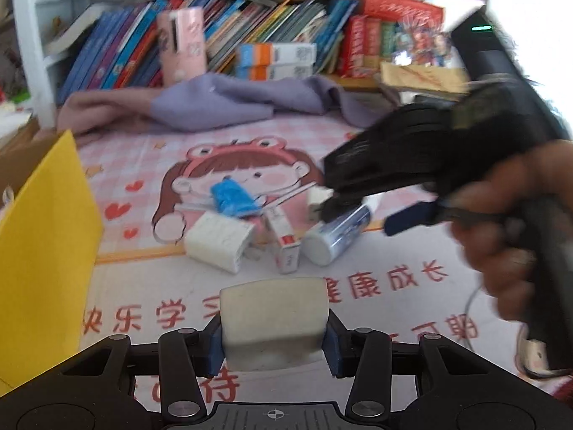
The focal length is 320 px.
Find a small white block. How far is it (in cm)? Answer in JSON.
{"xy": [218, 240], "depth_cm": 26.1}
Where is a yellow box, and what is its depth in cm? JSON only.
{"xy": [17, 323], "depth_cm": 13.2}
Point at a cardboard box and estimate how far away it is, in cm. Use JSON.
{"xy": [286, 245], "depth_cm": 25.1}
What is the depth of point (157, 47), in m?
0.508
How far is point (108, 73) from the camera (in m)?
0.525
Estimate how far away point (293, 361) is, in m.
0.125
